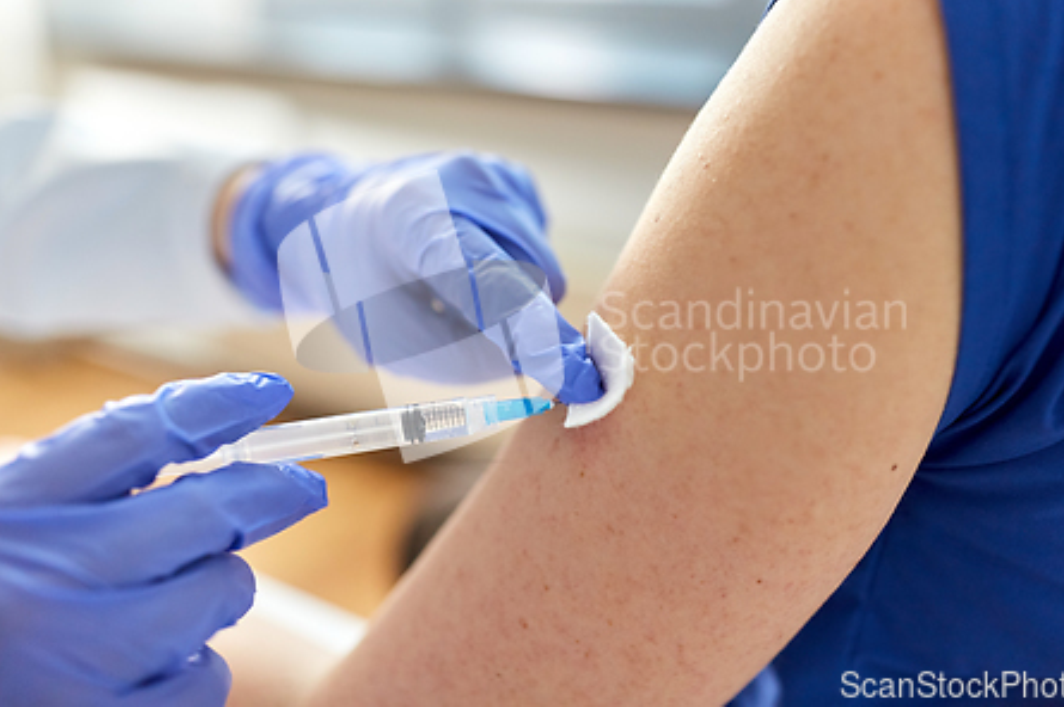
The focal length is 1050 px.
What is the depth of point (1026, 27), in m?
0.228
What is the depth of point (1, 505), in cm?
26.7
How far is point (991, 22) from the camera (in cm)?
22.6
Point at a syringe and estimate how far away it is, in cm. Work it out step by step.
Pixel: (364, 433)
Edges: (159, 476), (551, 404)
Apparent size = sqrt((551 - 159)**2 + (476 - 404)**2) = 399 px
Real size ~ 10.9 cm
Depth = focal length * real size / apparent size = 1050 * 10.9 / 399 = 28.7 cm
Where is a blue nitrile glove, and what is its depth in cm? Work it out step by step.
Pixel: (422, 254)
Edges: (249, 187), (584, 345)
Apparent size = sqrt((584 - 249)**2 + (345 - 187)**2) = 370 px
Real size ~ 12.6 cm
Depth = focal length * real size / apparent size = 1050 * 12.6 / 370 = 35.8 cm
